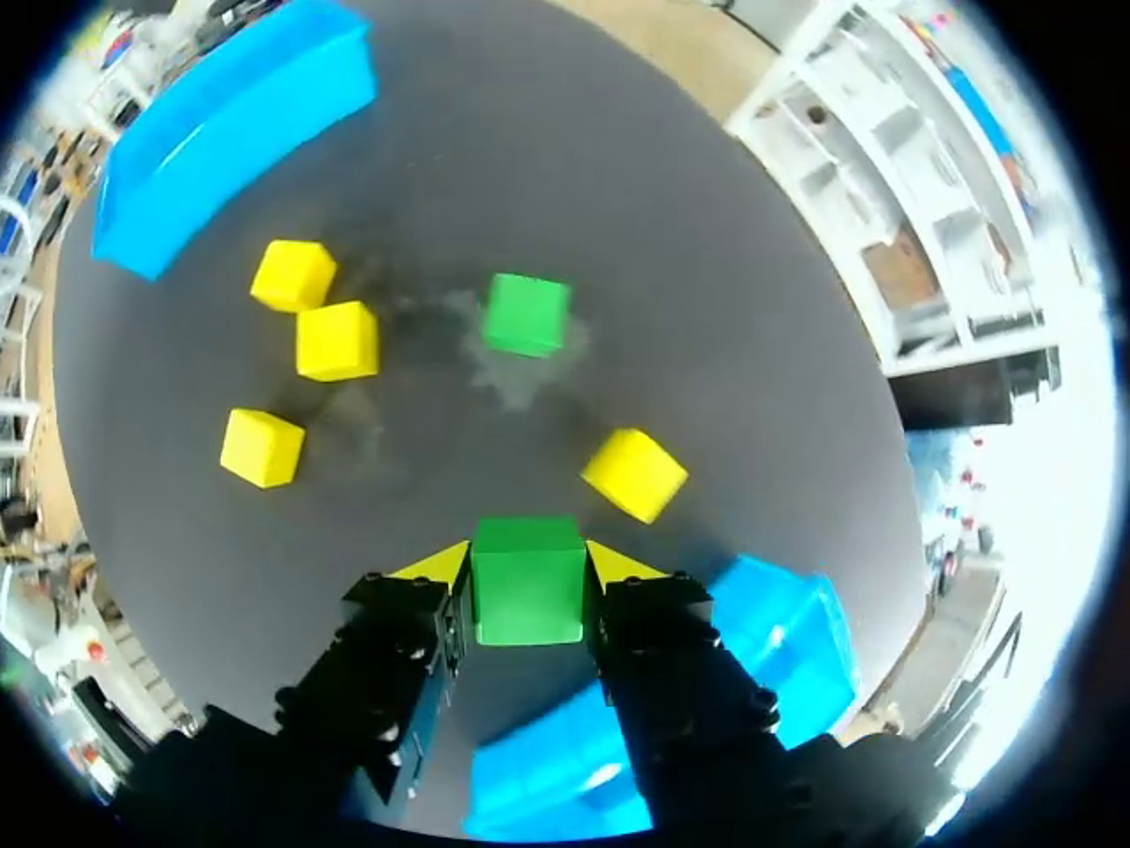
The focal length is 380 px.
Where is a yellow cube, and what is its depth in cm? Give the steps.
Location: (632, 472)
Opposite edges: (612, 502), (658, 446)
Size in the image = sqrt((658 - 612)**2 + (502 - 446)**2) = 72 px
Actual size ~ 3.0 cm
Depth = focal length * actual size / size in the image = 380 * 3.0 / 72 = 15.8 cm
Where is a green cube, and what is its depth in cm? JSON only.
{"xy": [527, 560], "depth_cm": 8.8}
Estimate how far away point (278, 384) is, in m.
0.164
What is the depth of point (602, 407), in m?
0.180
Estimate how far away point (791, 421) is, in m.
0.192
